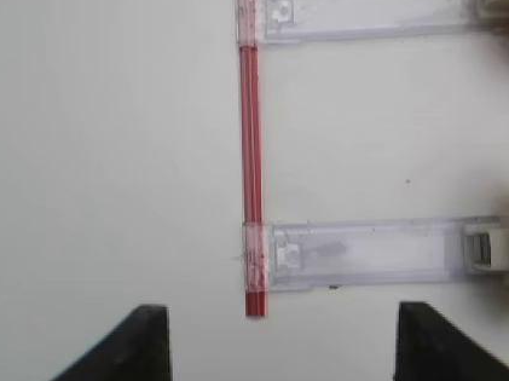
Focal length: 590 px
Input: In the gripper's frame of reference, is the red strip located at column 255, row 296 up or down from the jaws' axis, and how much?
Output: Down 3.8 inches
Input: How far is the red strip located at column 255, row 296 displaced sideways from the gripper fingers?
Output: Left 0.5 inches
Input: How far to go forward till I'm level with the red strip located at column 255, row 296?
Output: 7.3 inches
